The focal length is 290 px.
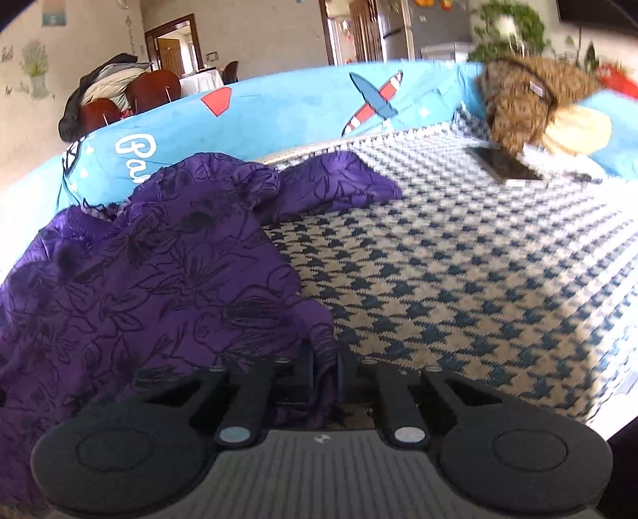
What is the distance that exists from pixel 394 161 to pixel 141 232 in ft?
1.160

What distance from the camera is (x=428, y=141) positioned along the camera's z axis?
47.7cm

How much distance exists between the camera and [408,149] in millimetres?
447

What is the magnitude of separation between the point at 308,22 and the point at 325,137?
3.974 m

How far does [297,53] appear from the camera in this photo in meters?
3.185

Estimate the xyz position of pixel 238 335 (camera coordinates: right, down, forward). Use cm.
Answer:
(-5.2, 3.7, 18.0)

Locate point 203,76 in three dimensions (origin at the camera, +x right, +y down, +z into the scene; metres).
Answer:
(-0.787, -1.337, 1.541)

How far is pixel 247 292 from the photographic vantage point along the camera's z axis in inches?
8.53

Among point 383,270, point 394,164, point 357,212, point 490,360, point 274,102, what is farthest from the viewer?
point 274,102

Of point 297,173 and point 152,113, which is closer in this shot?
point 297,173

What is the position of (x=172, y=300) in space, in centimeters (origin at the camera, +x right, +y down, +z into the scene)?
(-12.1, 1.9, 22.1)

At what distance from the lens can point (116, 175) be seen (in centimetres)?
44.1

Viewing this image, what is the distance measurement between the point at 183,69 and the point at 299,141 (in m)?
4.231

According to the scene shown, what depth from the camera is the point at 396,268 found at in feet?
0.730

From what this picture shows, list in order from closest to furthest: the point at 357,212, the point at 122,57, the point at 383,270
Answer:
the point at 383,270 → the point at 357,212 → the point at 122,57

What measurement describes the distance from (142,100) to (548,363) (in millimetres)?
1984

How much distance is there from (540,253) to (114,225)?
0.507 metres

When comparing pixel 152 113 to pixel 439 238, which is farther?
pixel 152 113

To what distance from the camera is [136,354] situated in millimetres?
181

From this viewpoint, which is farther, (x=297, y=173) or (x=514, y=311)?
(x=297, y=173)

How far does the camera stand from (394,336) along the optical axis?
17.5cm

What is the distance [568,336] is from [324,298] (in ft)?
0.582

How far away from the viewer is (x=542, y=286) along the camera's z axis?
180 millimetres
